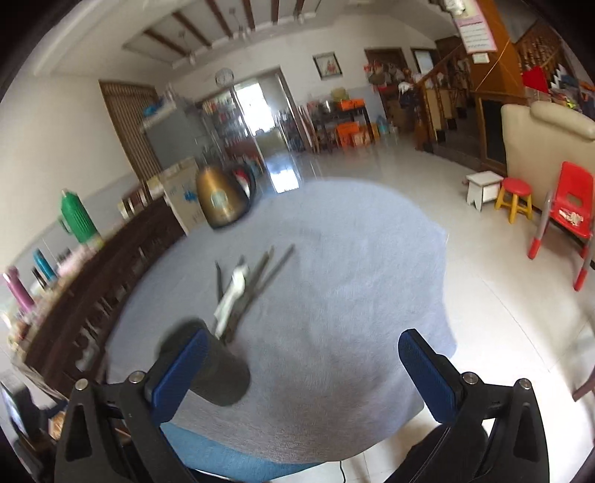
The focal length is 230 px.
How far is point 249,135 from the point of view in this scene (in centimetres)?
414.1

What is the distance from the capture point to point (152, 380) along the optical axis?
0.201 ft

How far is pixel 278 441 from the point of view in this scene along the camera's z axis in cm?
19.4

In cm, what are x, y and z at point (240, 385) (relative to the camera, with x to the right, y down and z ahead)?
(-7.7, 15.6, 25.2)

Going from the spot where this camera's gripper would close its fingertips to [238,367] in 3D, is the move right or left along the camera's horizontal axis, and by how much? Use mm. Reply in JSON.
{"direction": "left", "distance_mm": 81}

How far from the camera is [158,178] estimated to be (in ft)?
5.037

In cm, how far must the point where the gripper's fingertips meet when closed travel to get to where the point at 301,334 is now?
19.5

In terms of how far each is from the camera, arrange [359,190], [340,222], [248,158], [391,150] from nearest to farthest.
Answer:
[340,222], [359,190], [391,150], [248,158]

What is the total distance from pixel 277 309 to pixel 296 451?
225 millimetres

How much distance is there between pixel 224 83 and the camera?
3.406m

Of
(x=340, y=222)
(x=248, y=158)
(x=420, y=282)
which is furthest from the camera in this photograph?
(x=248, y=158)

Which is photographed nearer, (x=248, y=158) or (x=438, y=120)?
(x=438, y=120)

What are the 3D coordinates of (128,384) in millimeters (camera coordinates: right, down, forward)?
(-62, 44, 56)

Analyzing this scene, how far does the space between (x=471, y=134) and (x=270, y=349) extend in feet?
10.312

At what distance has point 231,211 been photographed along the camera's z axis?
0.700 m

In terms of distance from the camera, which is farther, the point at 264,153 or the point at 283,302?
the point at 264,153

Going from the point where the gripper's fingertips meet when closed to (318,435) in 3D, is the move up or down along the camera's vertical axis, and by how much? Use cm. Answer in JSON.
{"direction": "down", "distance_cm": 14.8}

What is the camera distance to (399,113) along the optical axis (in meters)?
3.764

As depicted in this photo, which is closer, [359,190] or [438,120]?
[359,190]

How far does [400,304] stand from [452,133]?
3.264m

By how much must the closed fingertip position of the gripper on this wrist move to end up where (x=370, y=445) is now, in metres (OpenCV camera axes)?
(0.068, 0.147, 0.036)

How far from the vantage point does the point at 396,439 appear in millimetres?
516

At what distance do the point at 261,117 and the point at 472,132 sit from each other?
3.927 metres

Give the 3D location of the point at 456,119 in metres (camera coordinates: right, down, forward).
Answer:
(2.238, -2.053, 2.241)

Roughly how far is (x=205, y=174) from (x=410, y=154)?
3032 millimetres

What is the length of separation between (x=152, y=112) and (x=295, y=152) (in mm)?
3138

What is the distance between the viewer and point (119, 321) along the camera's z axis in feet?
1.703
